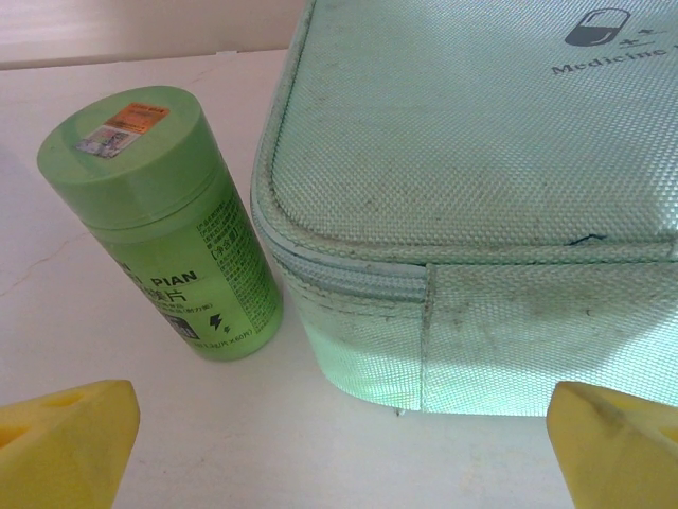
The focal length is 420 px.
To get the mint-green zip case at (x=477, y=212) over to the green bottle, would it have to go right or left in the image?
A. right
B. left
B
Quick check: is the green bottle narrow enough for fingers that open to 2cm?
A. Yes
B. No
B
